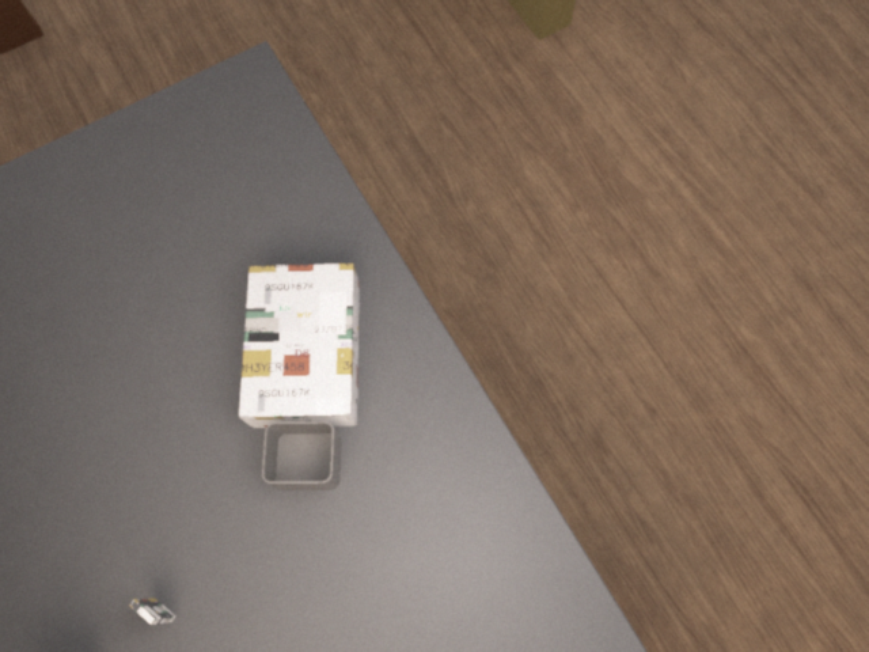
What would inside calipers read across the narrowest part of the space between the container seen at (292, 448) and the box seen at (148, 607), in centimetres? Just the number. 19.7
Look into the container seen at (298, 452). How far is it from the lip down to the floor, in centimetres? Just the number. 6.6
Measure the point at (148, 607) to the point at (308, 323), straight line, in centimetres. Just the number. 39.4
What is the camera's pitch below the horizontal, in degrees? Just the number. 70
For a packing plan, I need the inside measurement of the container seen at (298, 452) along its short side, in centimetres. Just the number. 7.3
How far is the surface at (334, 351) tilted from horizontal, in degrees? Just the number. 0
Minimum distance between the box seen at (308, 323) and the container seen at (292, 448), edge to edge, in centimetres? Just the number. 0.7
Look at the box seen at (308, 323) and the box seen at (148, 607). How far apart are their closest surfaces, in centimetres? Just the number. 24.2
